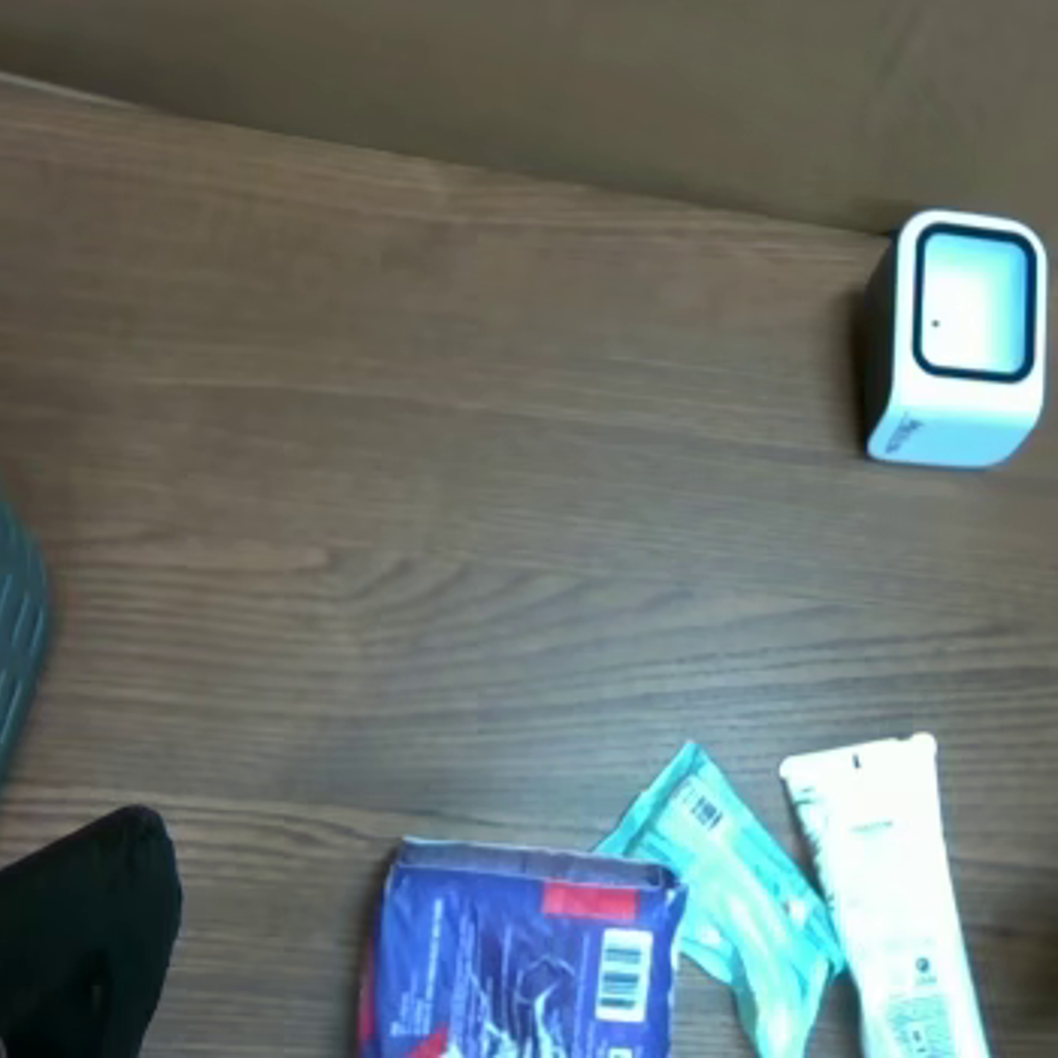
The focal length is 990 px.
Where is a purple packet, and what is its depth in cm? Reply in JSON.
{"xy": [521, 968], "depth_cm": 37.7}
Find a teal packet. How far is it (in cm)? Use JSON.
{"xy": [763, 938], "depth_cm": 43.3}
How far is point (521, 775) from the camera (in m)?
0.47
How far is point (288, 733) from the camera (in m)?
0.45
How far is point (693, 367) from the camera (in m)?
0.57
